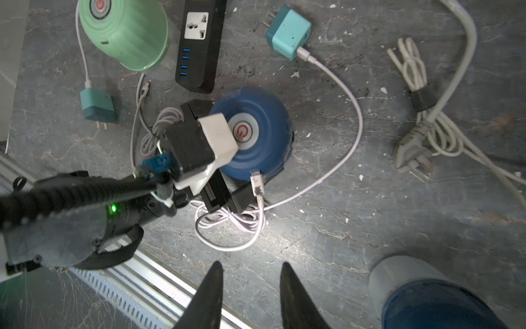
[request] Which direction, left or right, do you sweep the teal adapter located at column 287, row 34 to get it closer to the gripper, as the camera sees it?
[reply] Left
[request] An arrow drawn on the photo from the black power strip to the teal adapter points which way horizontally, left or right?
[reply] Right
